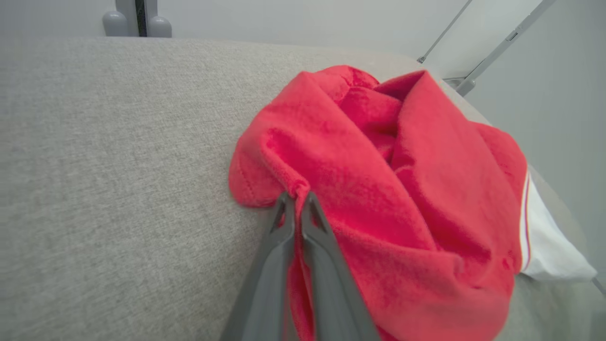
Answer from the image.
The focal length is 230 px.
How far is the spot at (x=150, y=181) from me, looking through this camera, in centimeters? 12.3 cm or so.
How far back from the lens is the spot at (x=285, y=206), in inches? Roughly 3.8 in.
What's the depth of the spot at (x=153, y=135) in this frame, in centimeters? It's about 14.0 cm away.
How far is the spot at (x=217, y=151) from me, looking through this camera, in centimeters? I'd say 15.0 cm.
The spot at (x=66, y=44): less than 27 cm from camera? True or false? true
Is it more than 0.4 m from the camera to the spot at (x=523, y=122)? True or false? true
